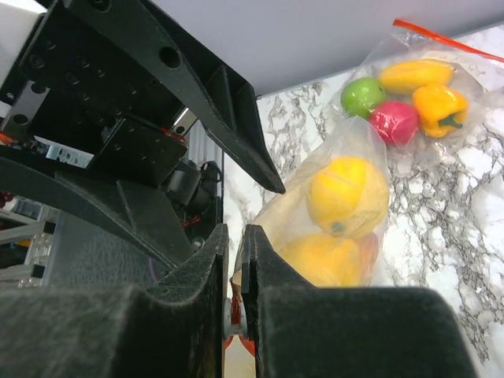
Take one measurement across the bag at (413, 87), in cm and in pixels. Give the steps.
Physical size ≈ 22.6 cm
Edges: (367, 58), (473, 125)
Size in pixels = √((473 - 367)² + (125 - 58)²) = 125 px
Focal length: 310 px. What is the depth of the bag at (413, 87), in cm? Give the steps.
Distance = focal length · physical size / size in pixels = 310 · 22.6 / 125 = 56.0 cm
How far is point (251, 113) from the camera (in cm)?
18.2
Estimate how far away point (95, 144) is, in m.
0.184
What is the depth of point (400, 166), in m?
0.535
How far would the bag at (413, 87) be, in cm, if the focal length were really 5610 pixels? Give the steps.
Distance = focal length · physical size / size in pixels = 5610 · 22.6 / 125 = 1014.3 cm
